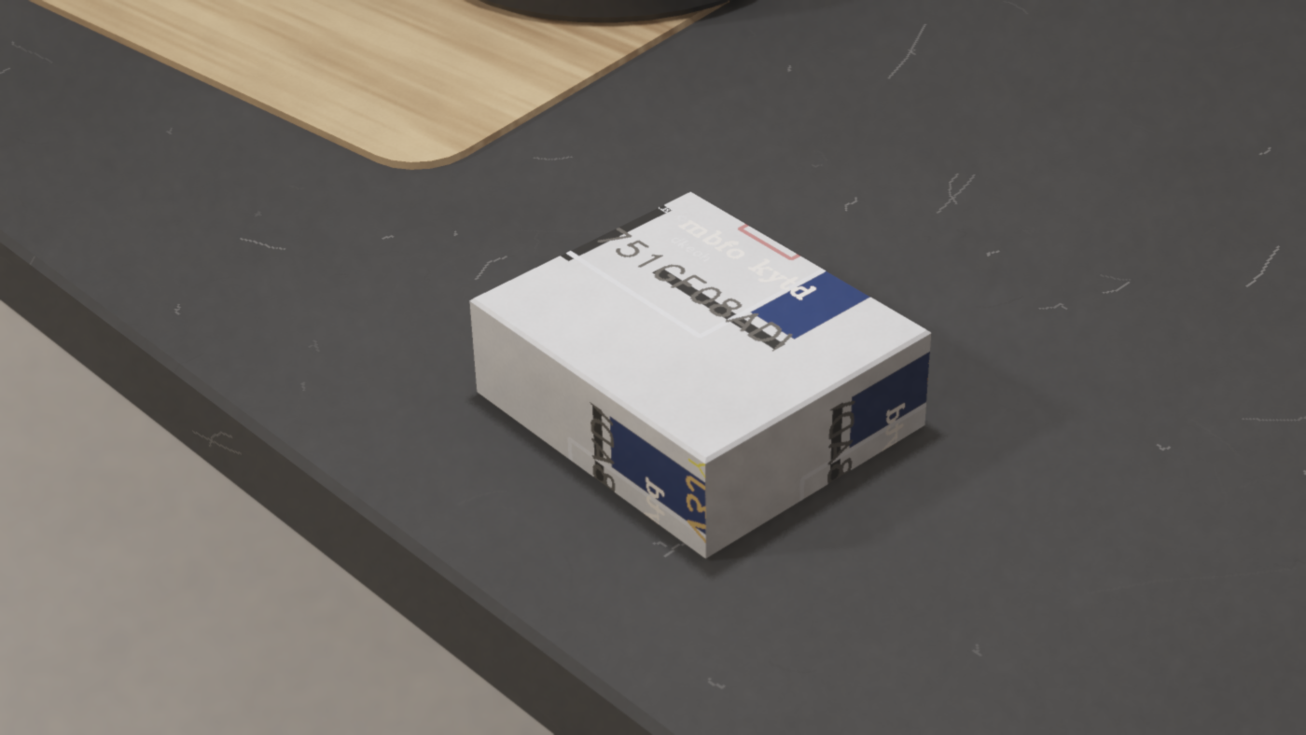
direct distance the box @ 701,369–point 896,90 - 18.7 cm
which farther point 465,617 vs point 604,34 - point 604,34
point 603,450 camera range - 50.8 cm
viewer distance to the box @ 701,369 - 50.2 cm
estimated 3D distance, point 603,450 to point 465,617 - 4.9 cm
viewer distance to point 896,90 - 65.9 cm
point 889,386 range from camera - 51.2 cm
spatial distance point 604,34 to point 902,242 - 14.0 cm
